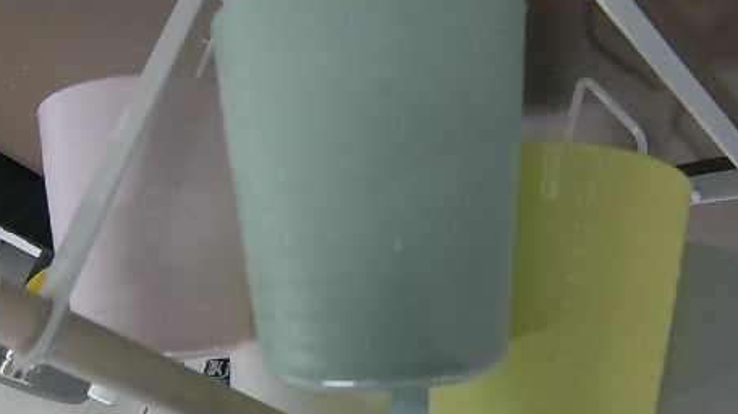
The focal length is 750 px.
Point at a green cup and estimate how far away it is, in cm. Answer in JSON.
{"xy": [373, 73], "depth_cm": 14.7}
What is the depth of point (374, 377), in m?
0.150
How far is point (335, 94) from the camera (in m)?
0.149
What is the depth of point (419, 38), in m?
0.148
